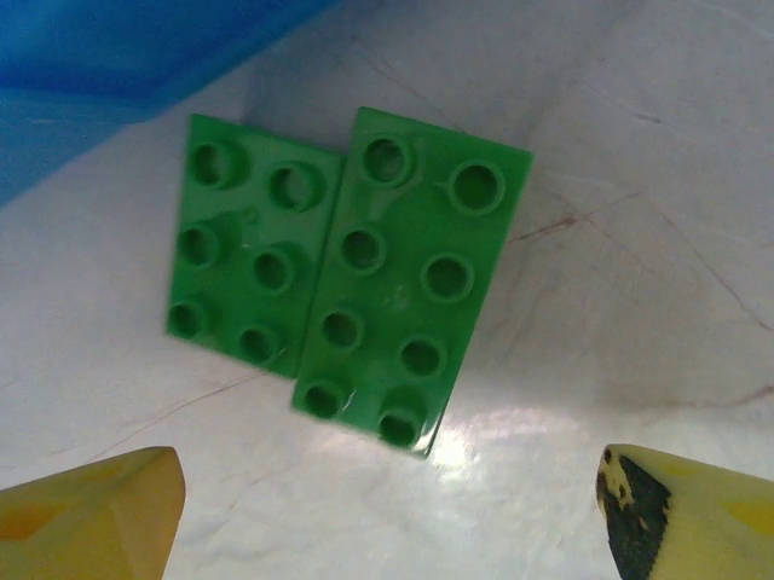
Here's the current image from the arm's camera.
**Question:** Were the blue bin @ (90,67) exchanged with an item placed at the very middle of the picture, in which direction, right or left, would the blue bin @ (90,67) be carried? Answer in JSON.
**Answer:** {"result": "right"}

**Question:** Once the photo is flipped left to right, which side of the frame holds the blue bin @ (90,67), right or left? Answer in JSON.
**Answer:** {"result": "right"}

